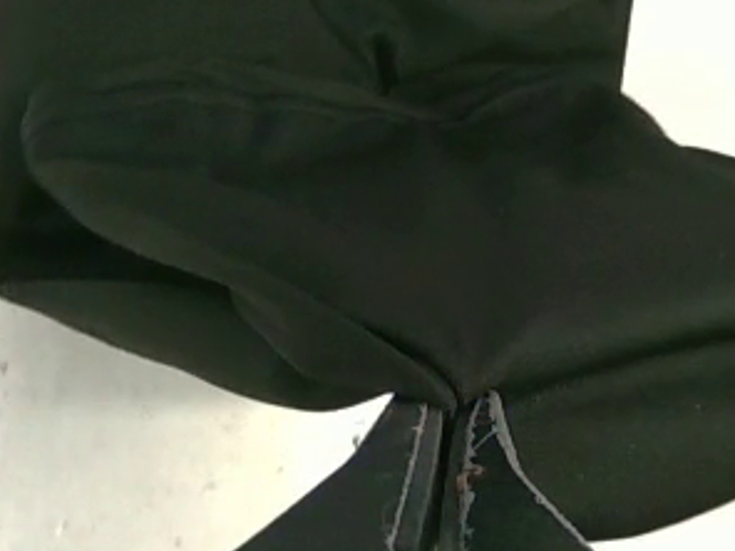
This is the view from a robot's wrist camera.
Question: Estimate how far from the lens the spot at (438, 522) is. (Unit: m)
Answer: approximately 0.094 meters

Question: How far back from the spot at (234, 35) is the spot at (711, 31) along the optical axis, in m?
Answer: approximately 0.115 meters

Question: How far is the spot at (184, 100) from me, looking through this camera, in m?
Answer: approximately 0.277 meters

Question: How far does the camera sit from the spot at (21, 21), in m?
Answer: approximately 0.270 meters

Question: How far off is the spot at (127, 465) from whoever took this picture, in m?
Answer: approximately 0.307 meters

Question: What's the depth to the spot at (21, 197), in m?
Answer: approximately 0.275 meters

